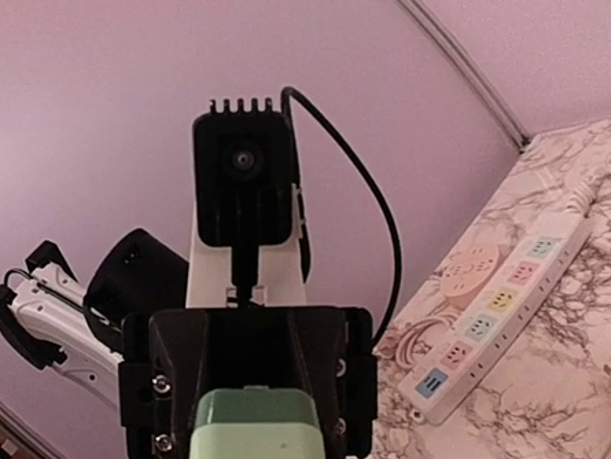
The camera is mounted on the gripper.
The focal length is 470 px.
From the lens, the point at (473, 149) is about 34.8 in away.
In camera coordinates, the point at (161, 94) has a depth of 27.9 in.
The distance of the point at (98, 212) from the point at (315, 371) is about 25.1 in.
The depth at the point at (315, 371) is 5.1 in.
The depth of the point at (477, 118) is 35.0 in.
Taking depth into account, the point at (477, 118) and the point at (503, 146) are 3.2 in apart.
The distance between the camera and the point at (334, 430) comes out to 4.0 in.
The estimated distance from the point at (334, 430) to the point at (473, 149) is 34.2 in.
